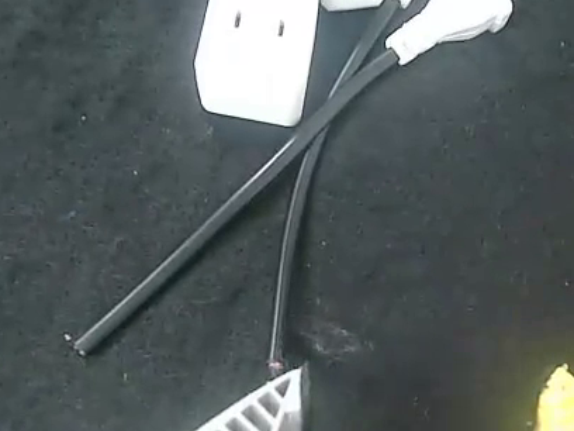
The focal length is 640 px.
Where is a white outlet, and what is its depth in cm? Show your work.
Pixel: (260, 41)
Opposite edges: (202, 30), (313, 50)
Apparent size = √((313 - 202)² + (50 - 30)²) = 113 px
Actual size ≈ 2.9 cm
Depth = focal length × actual size / apparent size = 640 × 2.9 / 113 = 16.4 cm
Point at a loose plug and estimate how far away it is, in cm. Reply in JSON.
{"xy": [456, 3], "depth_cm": 20.2}
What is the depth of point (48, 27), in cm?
18.8
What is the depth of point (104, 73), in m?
0.187
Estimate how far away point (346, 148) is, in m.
0.193
